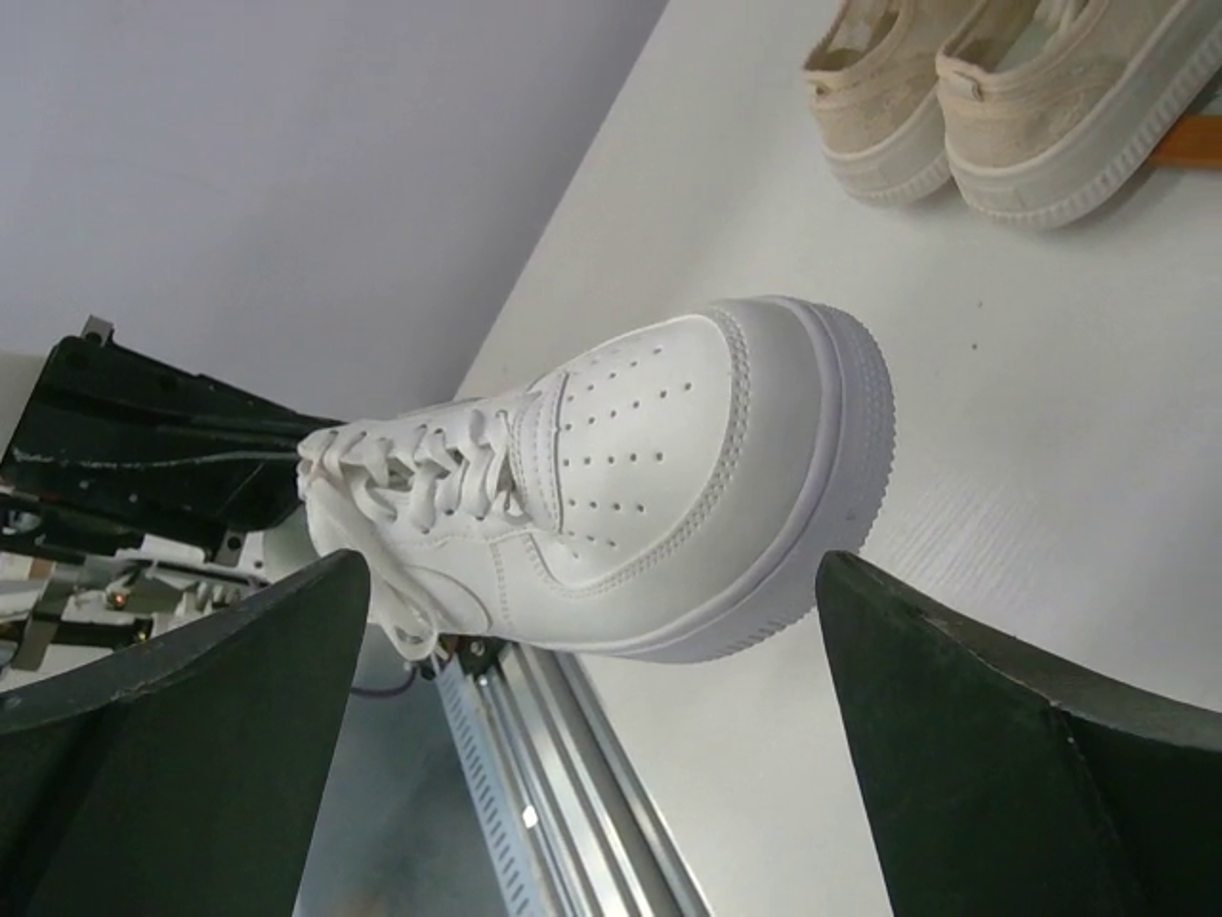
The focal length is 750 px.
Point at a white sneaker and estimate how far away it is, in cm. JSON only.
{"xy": [642, 505], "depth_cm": 18.5}
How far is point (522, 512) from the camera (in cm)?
21.1
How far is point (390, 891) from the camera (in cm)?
68.9
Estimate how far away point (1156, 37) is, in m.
0.299
